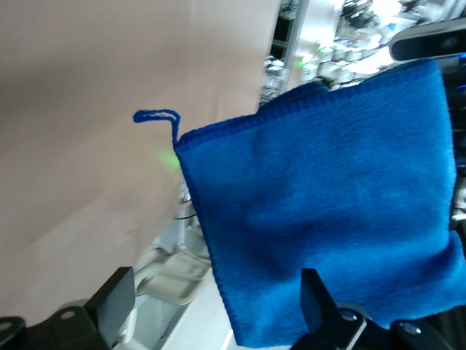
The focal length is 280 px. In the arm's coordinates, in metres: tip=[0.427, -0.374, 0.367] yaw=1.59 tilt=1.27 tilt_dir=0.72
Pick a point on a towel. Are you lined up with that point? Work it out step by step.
Towel: pixel (328, 219)
Where the gripper would land if lowered vertically: left of the picture
Gap right in the picture ≈ 0.063 m
Gap up in the picture ≈ 0.009 m
Picture right, in the arm's axes = (cos(yaw), sin(yaw)) = (cos(1.59), sin(1.59)) = (-0.019, 1.000)
Picture up, in the arm's axes = (-sin(yaw), cos(yaw)) = (-1.000, -0.019)
Move = gap right × picture right + gap up × picture up = 0.063 × (-0.019, 1.000) + 0.009 × (-1.000, -0.019) = (-0.010, 0.063) m
New position = tip + move = (0.427, -0.374) + (-0.010, 0.063) = (0.417, -0.311) m
Length of the move = √((-0.010)² + 0.063²) = 0.064 m
Lined up (within 0.02 m)? 0.064 ≥ 0.02, so no
